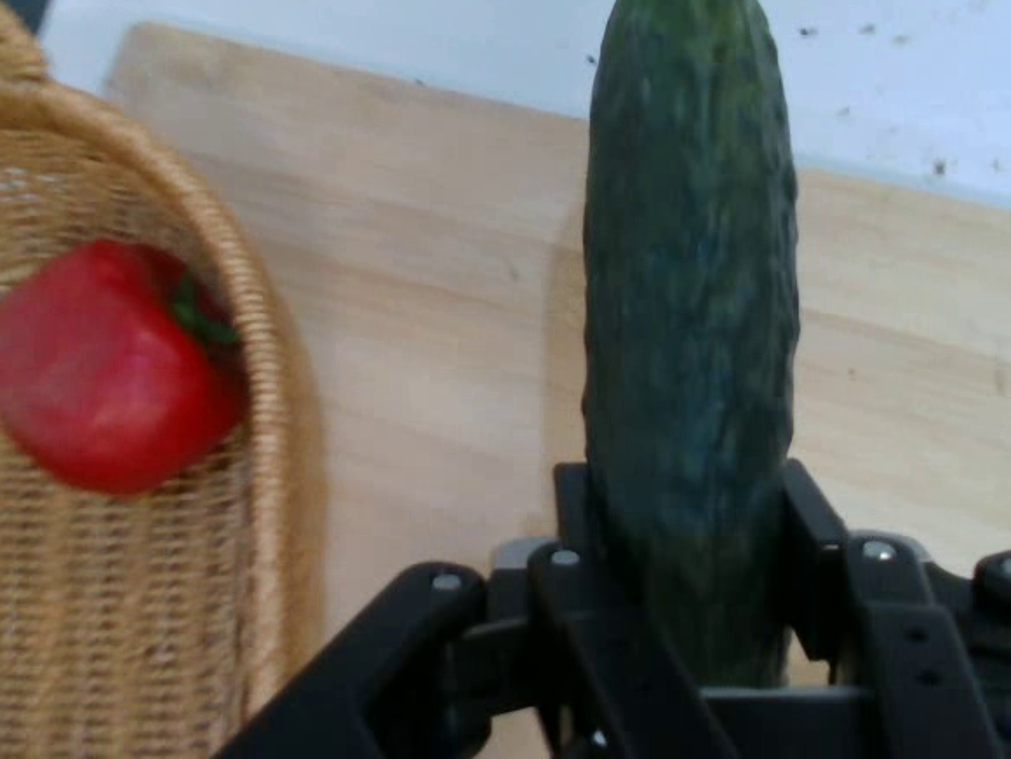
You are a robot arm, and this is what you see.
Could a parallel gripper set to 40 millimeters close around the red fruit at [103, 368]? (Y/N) N
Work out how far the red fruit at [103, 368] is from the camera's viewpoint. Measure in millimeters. approx. 296 millimeters
